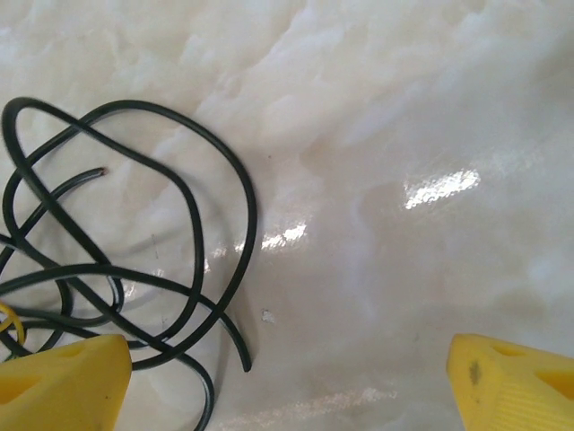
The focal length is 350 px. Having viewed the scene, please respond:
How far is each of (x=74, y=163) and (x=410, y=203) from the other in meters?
0.124

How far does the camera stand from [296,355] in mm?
122

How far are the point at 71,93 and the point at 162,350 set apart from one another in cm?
10.2

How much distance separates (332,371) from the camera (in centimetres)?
12.0

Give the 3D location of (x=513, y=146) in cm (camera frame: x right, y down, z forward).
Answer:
(6.8, -2.2, 10.5)

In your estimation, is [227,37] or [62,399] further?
[227,37]

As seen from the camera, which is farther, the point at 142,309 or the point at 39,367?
the point at 142,309

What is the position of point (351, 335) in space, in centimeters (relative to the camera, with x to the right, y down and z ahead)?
(2.1, 3.9, 11.8)

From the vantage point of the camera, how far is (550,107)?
0.337 feet

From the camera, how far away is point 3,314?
0.142m

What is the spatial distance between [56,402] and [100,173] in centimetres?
8.7

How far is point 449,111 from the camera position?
10.8cm

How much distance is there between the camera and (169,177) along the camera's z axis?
0.125 meters

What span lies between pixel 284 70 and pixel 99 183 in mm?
81

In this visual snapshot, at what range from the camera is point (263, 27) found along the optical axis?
0.117m

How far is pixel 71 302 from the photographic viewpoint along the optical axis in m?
0.138

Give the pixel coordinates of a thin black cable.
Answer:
(193,206)

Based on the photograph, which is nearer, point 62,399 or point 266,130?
point 62,399
